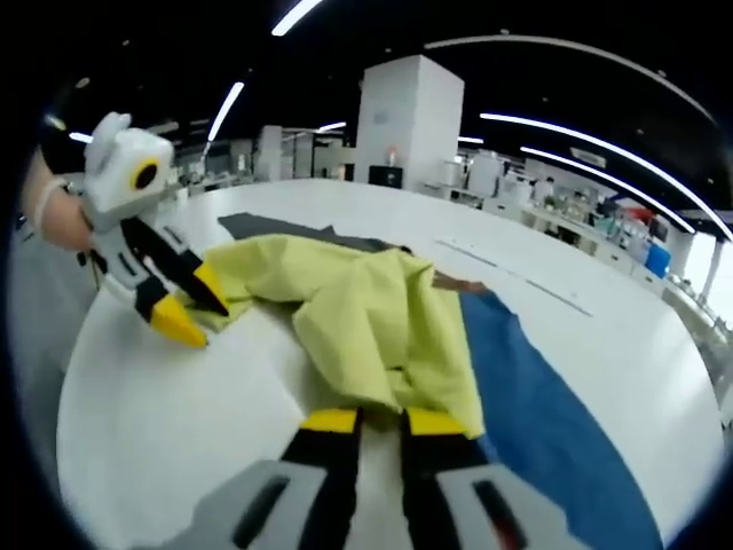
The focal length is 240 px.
In the actual world, the point at (377, 119) is how far from the blue panel at (538, 401)? Answer in m. Answer: 3.49 metres
In the actual world, the point at (190, 296) is how far from the point at (181, 332)? Answer in m. Answer: 0.06 metres
In the actual world, the point at (552, 171) is how far from the point at (386, 111)? Answer in m. Answer: 4.59 metres
In the actual world, the point at (479, 214) is how far from the point at (553, 175)? Answer in m. Answer: 5.96 metres
Give the depth of the blue panel at (538, 401) relative to the camera. Answer in m. Answer: 0.12 metres
What's the depth to the point at (377, 119)? Answer in m. Answer: 2.62 metres
